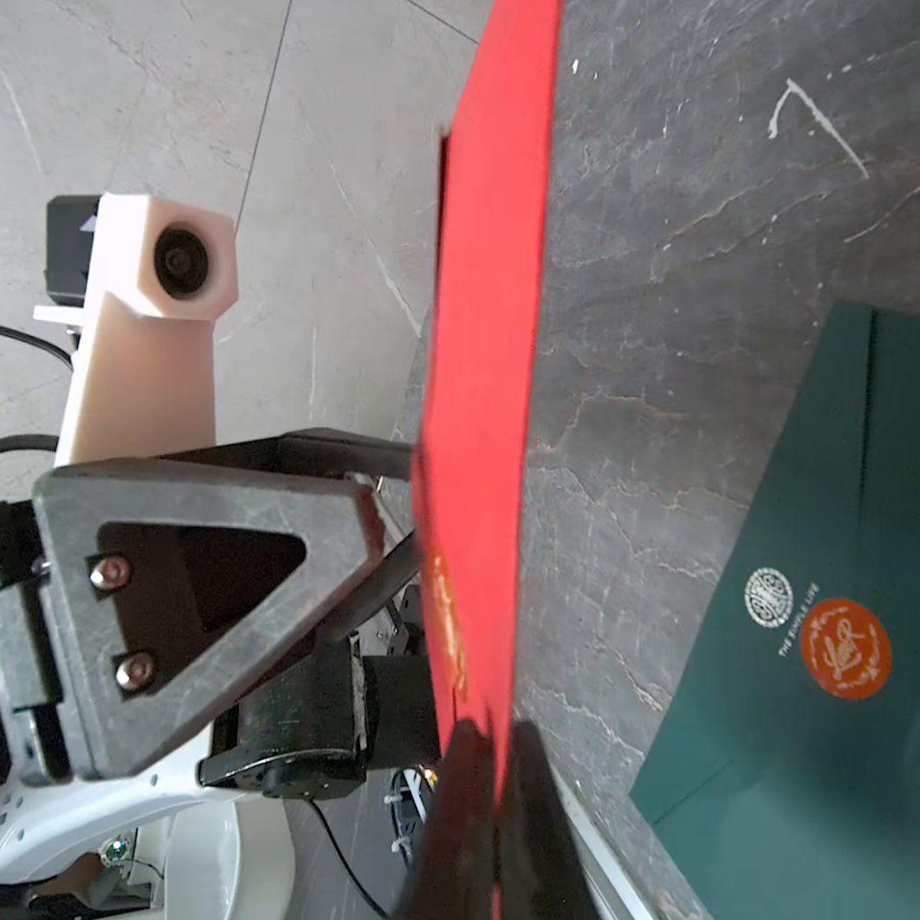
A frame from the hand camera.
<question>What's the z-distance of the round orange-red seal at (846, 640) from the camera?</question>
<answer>Approx. 8.1 in.</answer>
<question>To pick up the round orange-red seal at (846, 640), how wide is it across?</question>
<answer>Approx. 1.1 in.</answer>
